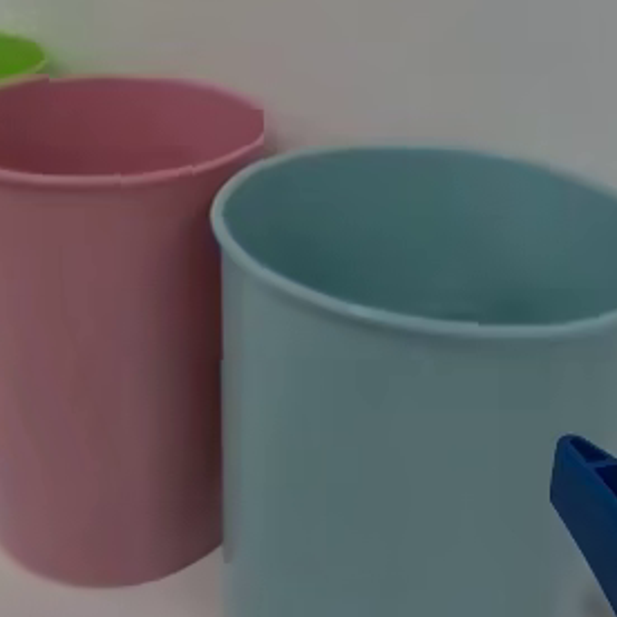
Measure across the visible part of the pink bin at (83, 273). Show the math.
Real size ≈ 26.5 cm
Edge pixels: (92, 77), (92, 584)
Size in the image = 584 - 77 = 507 px
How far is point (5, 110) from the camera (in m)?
0.465
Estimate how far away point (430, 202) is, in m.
0.389
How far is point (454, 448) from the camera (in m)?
0.263
